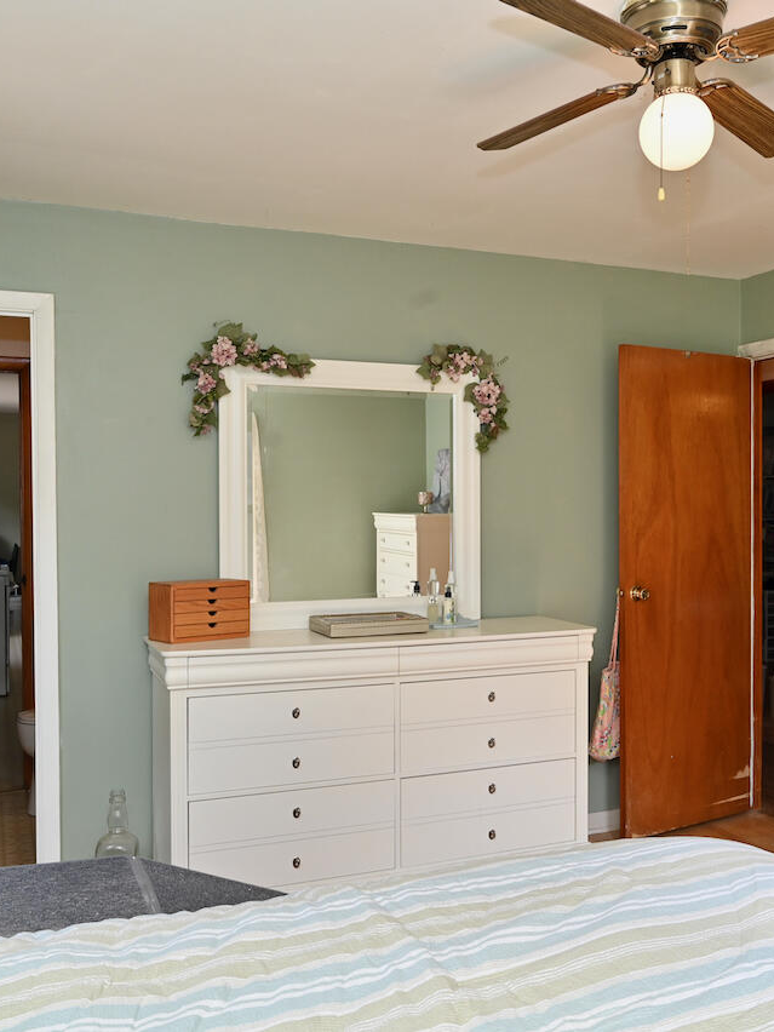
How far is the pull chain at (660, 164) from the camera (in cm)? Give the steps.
Endpoints: (660, 98), (661, 202)
Actual span ≈ 20.5 cm
Span in pixels = √((661 − 660)² + (202 − 98)²) = 104 px
Focal length ≈ 1030 px
Distance = focal length × actual span ÷ span in pixels = 1030 × 20.5 ÷ 104 = 203.0 cm
